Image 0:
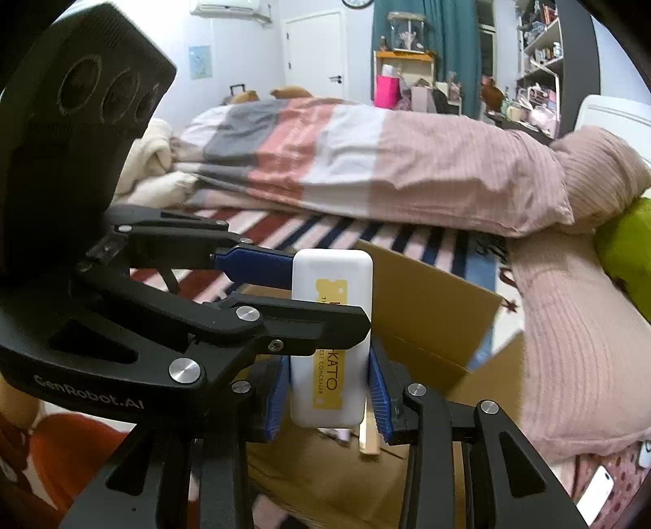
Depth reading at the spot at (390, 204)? Approx. 48.1 cm
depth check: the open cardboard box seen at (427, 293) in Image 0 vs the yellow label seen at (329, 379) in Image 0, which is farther The open cardboard box
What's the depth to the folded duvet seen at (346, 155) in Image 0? Approx. 50.6 cm
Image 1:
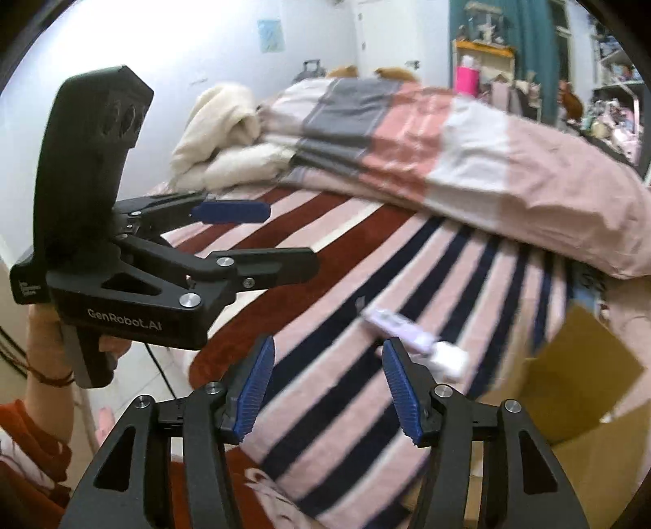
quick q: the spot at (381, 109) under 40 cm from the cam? No
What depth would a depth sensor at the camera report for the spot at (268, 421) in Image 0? Approx. 6.4 cm
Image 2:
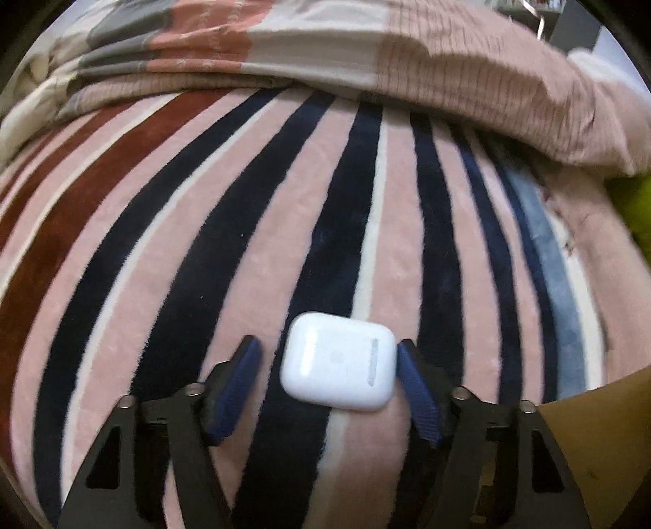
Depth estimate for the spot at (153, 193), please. Approx. 13.2 cm
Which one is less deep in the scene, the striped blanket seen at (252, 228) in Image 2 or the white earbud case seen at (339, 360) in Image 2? The white earbud case
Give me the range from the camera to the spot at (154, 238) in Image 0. Approx. 9.3 cm
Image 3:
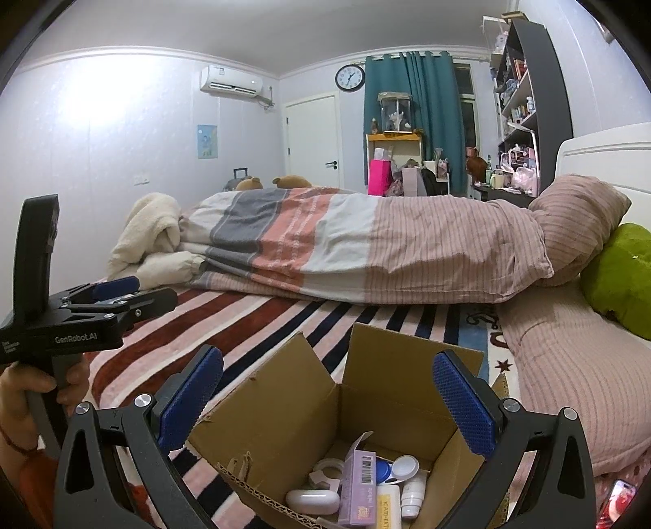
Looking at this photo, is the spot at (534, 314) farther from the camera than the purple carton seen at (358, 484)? Yes
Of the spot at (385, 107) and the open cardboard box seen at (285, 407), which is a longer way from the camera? The spot at (385, 107)
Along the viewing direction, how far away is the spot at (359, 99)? Approx. 253.3 cm
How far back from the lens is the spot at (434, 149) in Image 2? Approx. 23.9 cm
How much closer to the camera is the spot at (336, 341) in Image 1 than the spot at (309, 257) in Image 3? 31.9 cm
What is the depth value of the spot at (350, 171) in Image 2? Approx. 17.8 cm
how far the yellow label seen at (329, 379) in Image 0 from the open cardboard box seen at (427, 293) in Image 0 Approx. 11.7 cm
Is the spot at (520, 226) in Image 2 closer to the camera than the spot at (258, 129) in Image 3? Yes
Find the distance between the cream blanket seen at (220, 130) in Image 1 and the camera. Approx. 58.0 cm
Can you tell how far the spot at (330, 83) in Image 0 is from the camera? Approx. 241.5 cm
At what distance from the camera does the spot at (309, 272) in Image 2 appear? Approx. 12.8 cm
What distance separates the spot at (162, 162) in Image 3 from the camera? Approx. 186.3 cm
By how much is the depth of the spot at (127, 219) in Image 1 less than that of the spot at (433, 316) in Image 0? 6.6 cm
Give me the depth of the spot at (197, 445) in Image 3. Approx. 12.2 cm
